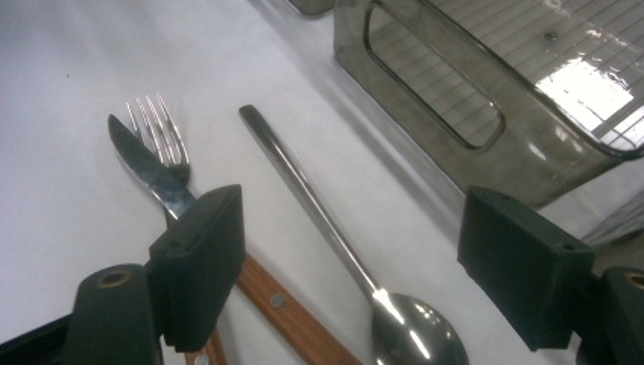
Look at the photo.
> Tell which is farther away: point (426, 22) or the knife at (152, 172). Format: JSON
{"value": "knife at (152, 172)"}
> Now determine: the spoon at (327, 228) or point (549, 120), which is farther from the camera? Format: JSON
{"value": "spoon at (327, 228)"}
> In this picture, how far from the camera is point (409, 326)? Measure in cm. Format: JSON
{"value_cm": 15}
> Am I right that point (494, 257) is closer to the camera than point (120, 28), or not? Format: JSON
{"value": true}
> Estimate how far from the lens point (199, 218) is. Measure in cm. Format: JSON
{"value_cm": 8}
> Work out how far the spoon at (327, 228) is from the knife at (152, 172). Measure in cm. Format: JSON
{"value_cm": 10}
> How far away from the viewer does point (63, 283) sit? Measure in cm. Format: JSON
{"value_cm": 16}
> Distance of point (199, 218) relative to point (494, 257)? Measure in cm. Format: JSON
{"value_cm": 7}
